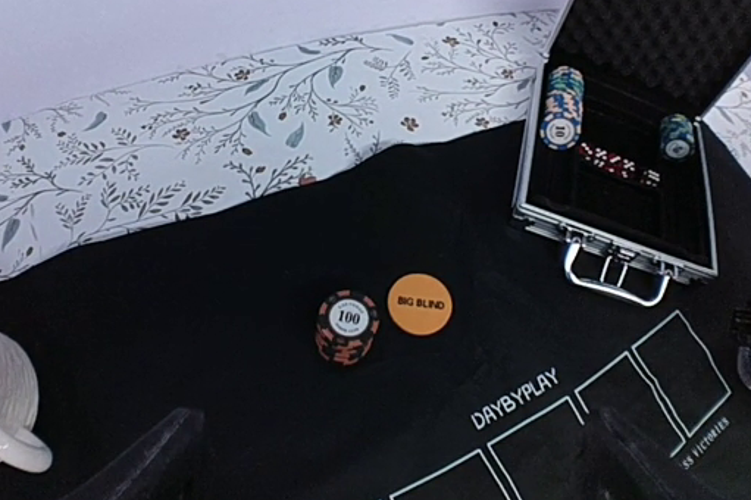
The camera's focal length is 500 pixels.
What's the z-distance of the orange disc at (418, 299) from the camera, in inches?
14.5
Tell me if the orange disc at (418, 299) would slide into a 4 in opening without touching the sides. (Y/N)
Y
